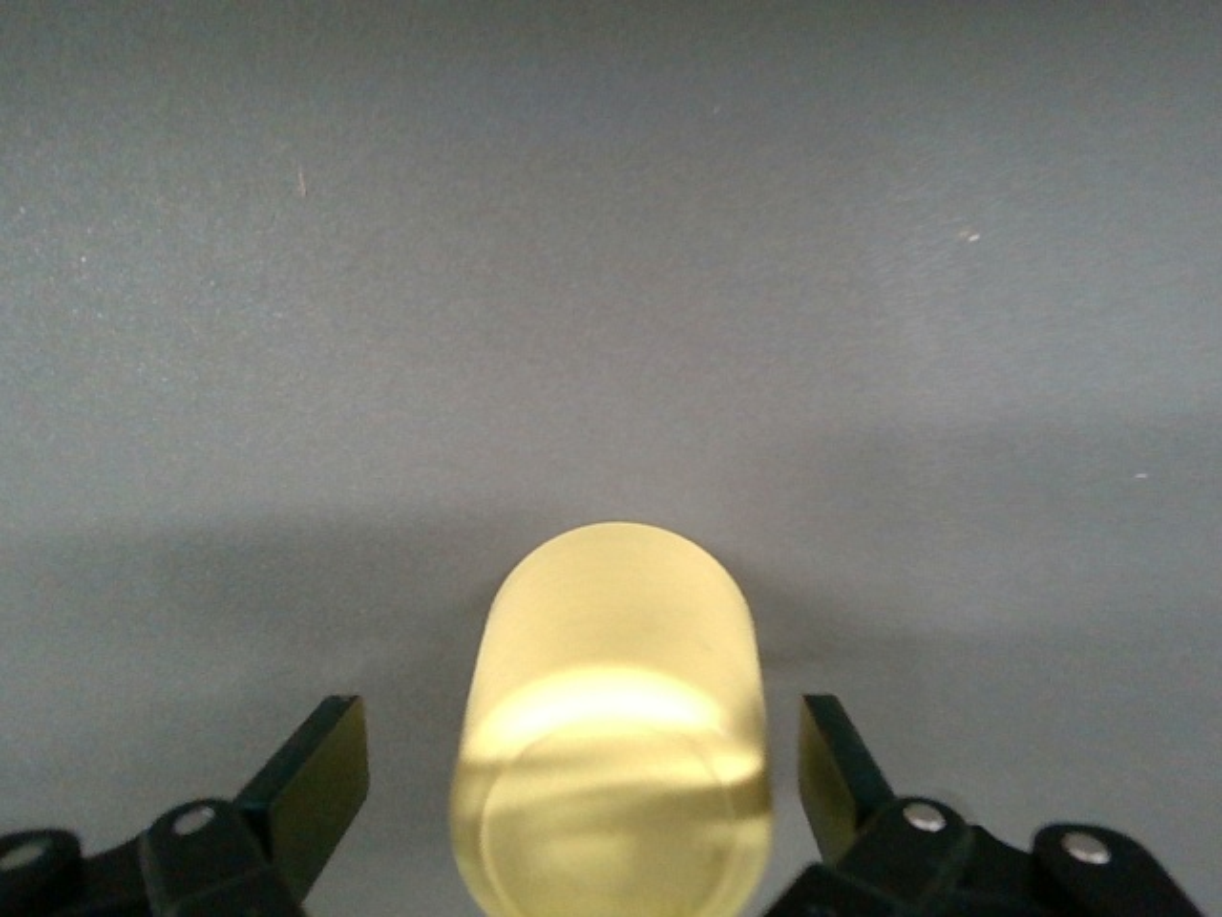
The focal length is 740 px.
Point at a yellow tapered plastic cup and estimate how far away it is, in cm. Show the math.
Pixel: (608, 797)
Endpoints: (466, 720), (762, 720)
Size in the image = 762 - 466 = 296 px
Real size: about 5.4 cm
Distance from the camera = focal length * real size / size in the image = 740 * 5.4 / 296 = 13.5 cm
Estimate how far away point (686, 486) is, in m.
0.20
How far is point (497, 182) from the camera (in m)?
0.19
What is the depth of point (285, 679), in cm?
20.5
